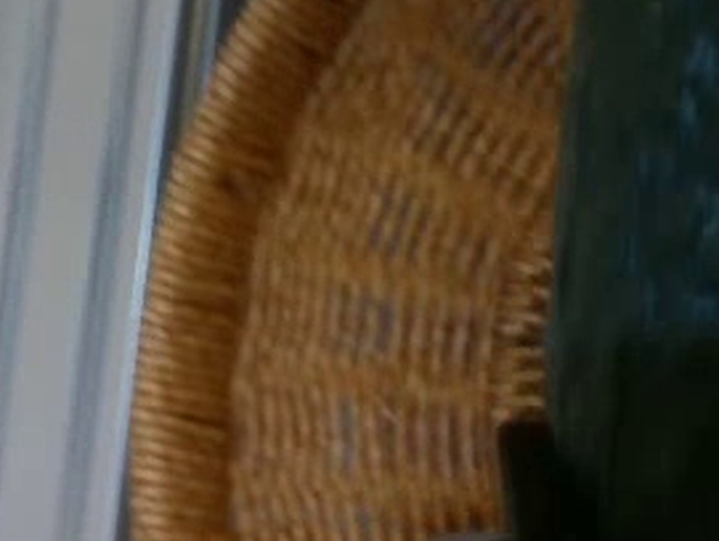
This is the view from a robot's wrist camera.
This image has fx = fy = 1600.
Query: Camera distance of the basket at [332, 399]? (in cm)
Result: Depth: 32.2 cm.
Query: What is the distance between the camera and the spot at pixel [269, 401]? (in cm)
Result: The camera is 32.4 cm from the spot at pixel [269, 401].
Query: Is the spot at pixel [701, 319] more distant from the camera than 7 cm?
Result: yes
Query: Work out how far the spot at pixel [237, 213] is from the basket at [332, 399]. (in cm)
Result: The distance is about 4.2 cm.
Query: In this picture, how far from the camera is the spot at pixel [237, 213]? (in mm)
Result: The spot at pixel [237, 213] sits about 316 mm away.
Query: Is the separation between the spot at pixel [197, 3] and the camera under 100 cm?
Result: yes
